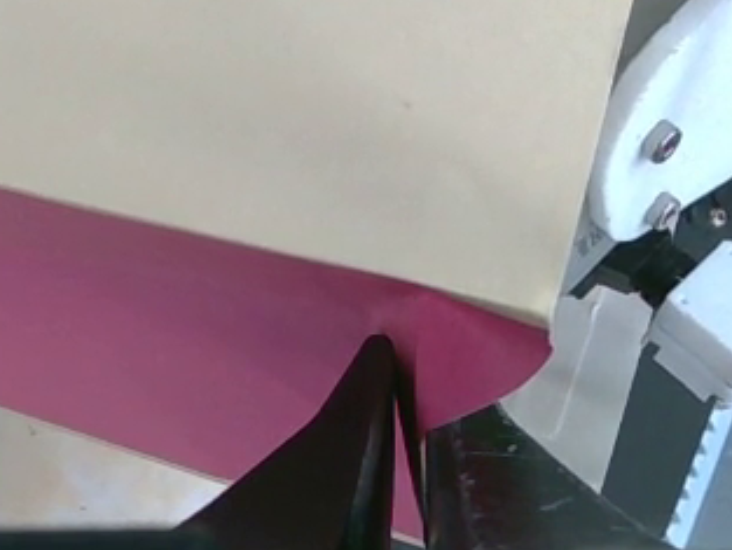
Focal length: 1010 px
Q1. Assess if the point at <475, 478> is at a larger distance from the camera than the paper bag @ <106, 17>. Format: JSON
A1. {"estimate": false}

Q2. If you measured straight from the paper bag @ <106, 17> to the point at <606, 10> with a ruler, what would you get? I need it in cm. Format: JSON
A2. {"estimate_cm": 5.6}

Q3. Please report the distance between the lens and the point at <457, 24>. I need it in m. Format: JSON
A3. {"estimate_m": 0.105}

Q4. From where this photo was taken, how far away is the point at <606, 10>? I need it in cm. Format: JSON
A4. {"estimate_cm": 10.3}

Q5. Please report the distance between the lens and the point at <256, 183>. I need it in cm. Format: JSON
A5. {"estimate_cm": 10.5}

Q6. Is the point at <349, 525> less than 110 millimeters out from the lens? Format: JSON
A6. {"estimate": true}

